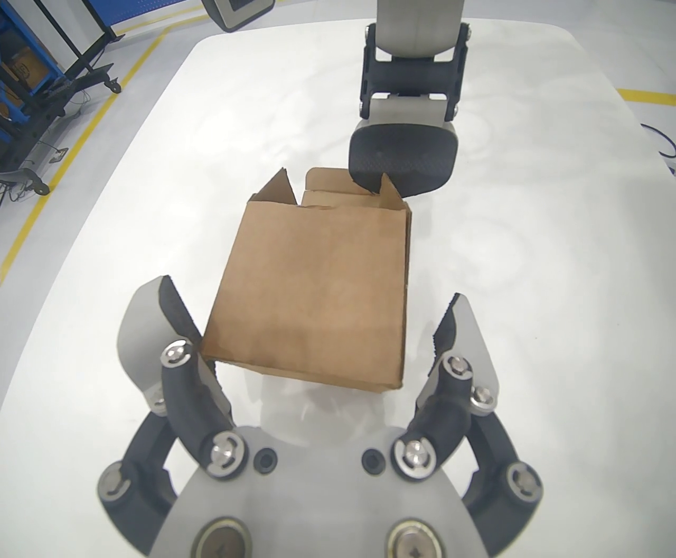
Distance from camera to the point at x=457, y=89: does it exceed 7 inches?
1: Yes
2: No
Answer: 2
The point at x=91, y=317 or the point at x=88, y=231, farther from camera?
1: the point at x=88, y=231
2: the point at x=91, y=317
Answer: 1
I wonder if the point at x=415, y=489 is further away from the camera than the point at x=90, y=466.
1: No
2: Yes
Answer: 1
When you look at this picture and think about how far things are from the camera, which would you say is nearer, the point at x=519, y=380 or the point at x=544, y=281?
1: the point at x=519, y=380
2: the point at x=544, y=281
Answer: 1
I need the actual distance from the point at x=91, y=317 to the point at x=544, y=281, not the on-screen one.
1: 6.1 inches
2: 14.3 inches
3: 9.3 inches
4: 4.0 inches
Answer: 2
